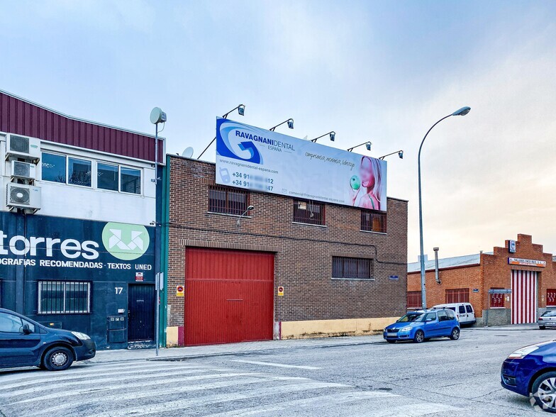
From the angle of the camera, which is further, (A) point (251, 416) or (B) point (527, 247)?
(B) point (527, 247)

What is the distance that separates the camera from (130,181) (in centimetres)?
1980

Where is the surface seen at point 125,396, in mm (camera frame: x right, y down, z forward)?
(-2479, 3068, 8977)

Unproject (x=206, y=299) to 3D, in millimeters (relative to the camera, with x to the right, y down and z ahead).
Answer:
(-2791, 3533, 21359)

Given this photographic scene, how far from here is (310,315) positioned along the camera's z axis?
971 inches

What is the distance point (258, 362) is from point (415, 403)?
6804 mm

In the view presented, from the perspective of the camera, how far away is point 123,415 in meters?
7.71

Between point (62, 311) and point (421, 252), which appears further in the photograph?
point (421, 252)

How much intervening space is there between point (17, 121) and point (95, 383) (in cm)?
1033

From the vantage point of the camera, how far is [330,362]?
567 inches

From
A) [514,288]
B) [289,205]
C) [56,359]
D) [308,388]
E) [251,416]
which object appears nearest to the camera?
[251,416]

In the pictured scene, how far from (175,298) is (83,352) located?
6930 mm

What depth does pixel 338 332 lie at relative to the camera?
2581 cm

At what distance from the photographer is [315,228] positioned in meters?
25.4

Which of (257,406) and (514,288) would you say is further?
(514,288)

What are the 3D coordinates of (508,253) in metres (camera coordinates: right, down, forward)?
(17.05, 3.33, 40.69)

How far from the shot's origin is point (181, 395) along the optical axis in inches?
357

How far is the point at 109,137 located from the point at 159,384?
37.5 feet

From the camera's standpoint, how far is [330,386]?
10.1 meters

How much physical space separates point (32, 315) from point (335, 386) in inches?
430

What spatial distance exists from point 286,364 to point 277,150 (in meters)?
11.9

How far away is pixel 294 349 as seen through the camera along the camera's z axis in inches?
757

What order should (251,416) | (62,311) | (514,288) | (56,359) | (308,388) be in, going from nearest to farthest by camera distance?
(251,416), (308,388), (56,359), (62,311), (514,288)
